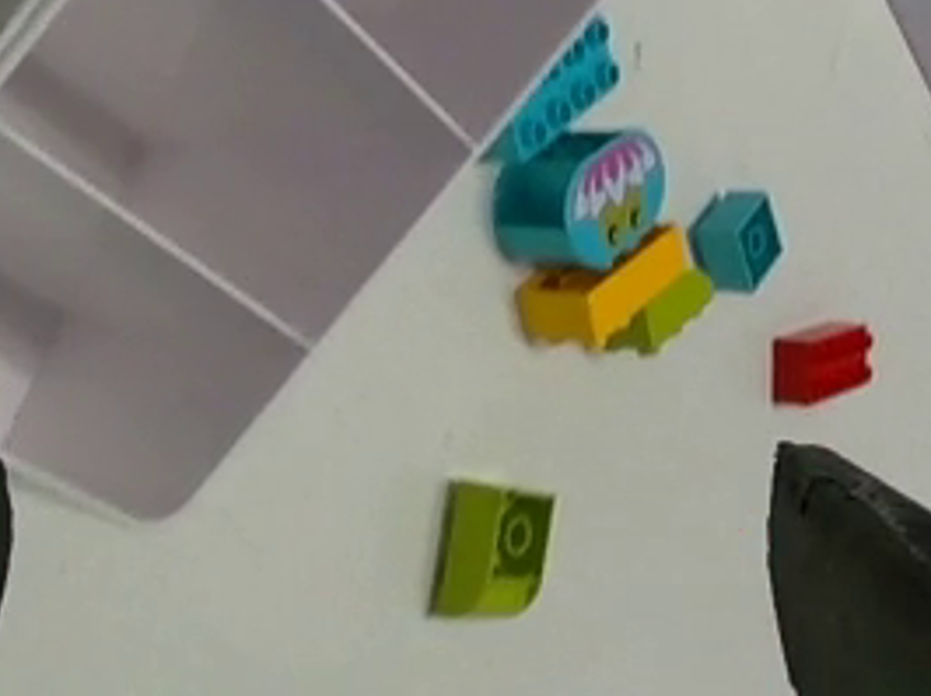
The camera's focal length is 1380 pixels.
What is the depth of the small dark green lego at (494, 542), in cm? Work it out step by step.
True size: about 4.3 cm
Endpoints: (485, 613), (502, 489)
Size in pixels = sqrt((502 - 485)^2 + (613 - 489)^2) = 125 px
Distance from the camera = focal length * true size / size in pixels = 1380 * 4.3 / 125 = 47.5 cm
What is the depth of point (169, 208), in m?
0.334
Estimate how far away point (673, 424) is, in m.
0.584
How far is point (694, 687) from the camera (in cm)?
61.5
